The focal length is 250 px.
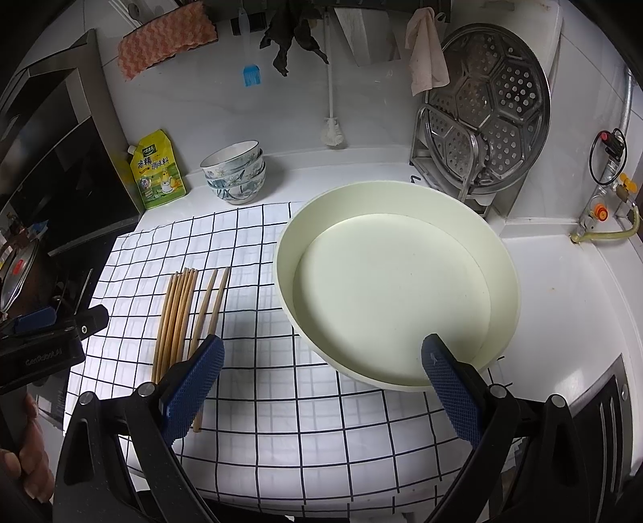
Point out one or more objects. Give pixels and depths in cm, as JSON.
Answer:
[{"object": "large cream basin", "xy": [396, 290], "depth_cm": 29.8}, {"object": "chopsticks", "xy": [177, 318], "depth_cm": 30.9}, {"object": "steel steamer rack", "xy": [486, 117], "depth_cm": 26.0}]

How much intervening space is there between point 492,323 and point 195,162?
649mm

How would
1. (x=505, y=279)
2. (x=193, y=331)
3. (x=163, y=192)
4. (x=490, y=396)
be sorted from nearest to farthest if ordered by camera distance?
(x=490, y=396), (x=505, y=279), (x=193, y=331), (x=163, y=192)

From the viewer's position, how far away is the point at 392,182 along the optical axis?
1.124 feet

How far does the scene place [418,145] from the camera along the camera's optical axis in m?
0.49

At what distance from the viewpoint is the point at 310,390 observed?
0.26 m

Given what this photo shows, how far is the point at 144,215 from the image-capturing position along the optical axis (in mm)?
486

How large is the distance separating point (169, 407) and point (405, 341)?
0.803ft

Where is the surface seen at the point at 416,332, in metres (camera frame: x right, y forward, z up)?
(0.106, 0.263, -0.067)

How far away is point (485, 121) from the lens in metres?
0.27

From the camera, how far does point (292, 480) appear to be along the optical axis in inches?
7.42

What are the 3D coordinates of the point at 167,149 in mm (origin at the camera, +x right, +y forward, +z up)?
(-354, 429, 285)

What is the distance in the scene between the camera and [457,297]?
28.5cm

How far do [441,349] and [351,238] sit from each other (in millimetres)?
274

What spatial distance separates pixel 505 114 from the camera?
0.22 m

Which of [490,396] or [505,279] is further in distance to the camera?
[505,279]

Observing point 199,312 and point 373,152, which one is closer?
point 199,312

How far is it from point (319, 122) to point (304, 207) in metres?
0.28
